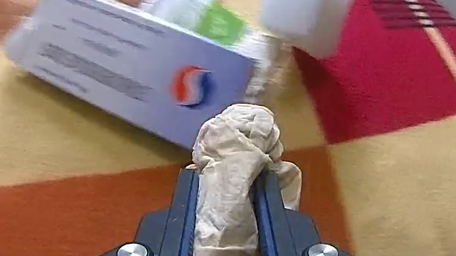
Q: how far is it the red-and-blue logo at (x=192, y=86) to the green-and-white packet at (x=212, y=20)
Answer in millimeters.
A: 53
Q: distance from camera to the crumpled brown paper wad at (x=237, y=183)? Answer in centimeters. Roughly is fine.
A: 11
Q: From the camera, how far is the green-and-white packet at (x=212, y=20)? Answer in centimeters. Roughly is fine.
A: 19
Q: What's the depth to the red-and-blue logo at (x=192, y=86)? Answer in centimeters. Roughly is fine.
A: 15
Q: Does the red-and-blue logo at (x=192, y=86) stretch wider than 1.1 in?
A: no
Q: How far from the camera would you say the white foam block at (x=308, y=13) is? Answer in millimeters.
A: 166
